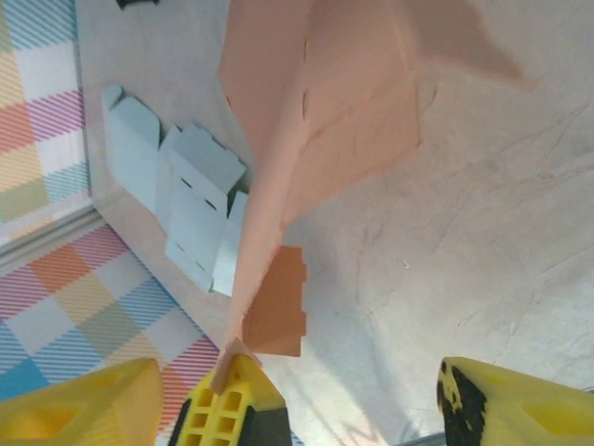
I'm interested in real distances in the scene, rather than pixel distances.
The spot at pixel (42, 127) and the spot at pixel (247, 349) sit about 0.614 metres from each other.
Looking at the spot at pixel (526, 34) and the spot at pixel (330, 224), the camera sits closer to the spot at pixel (526, 34).
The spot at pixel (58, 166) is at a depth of 0.745 metres.
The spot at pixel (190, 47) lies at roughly 0.420 metres from the camera.
